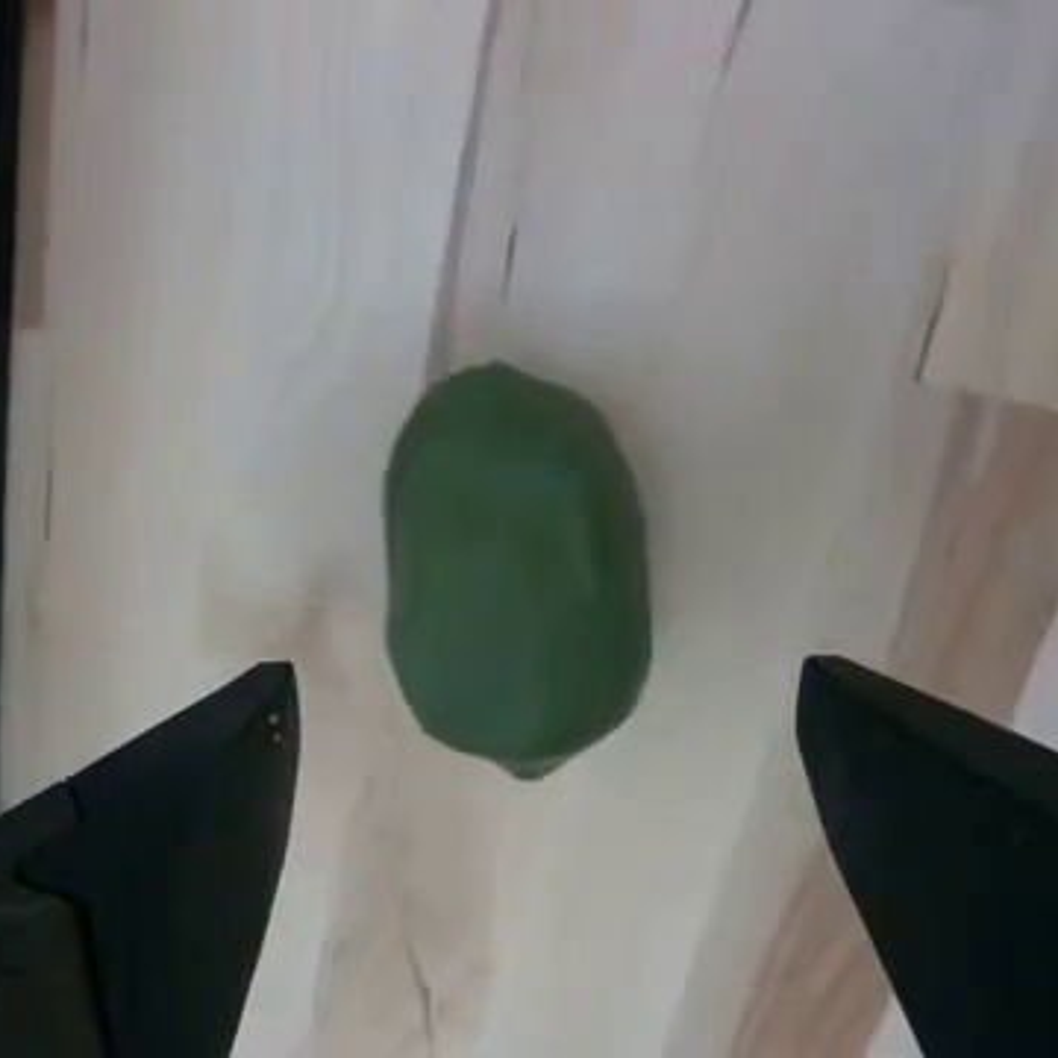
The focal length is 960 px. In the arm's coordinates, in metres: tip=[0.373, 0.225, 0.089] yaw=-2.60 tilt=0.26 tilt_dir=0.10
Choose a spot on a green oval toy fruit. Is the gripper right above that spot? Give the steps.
Green oval toy fruit: at (515, 568)
Where the gripper would land: (594, 586)
Offset right in the picture ~ -0.012 m
Offset up in the picture ~ 0.004 m
Picture right, in the arm's axes = (cos(yaw), sin(yaw)) = (cos(-2.60), sin(-2.60)) = (-0.857, -0.516)
Picture up, in the arm's axes = (-sin(yaw), cos(yaw)) = (0.516, -0.857)
Move = offset right * picture right + offset up * picture up = -0.012 * (-0.857, -0.516) + 0.004 * (0.516, -0.857) = (0.012, 0.003) m
Target = tip + move = (0.373, 0.225) + (0.012, 0.003) = (0.385, 0.228) m
Distance to move = sqrt(0.012**2 + 0.003**2) = 0.012 m
Lined up (within 0.02 m)? 0.012 < 0.02, so yes
